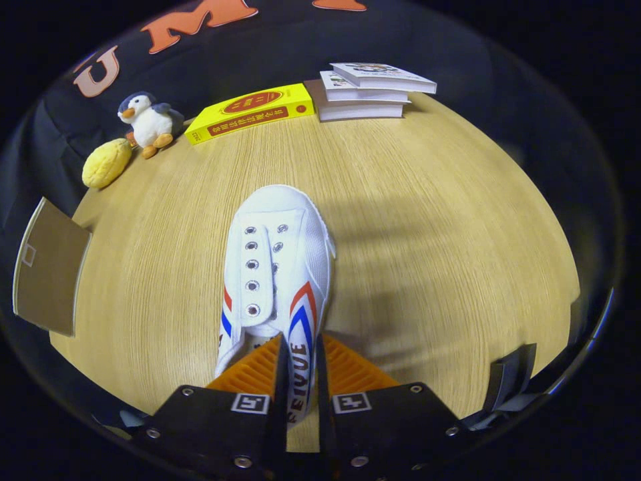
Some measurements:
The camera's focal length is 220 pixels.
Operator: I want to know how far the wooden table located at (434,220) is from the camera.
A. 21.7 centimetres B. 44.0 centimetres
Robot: A.
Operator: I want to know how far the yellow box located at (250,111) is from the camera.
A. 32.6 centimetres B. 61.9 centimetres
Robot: A.
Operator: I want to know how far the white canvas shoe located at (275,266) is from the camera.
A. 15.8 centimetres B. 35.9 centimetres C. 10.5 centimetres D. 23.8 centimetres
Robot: A.
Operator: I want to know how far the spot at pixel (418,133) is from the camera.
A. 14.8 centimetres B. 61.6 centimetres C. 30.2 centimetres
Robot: C.
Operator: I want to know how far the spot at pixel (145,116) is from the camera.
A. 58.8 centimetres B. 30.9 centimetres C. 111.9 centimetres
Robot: B.
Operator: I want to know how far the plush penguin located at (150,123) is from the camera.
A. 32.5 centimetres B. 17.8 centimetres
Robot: A.
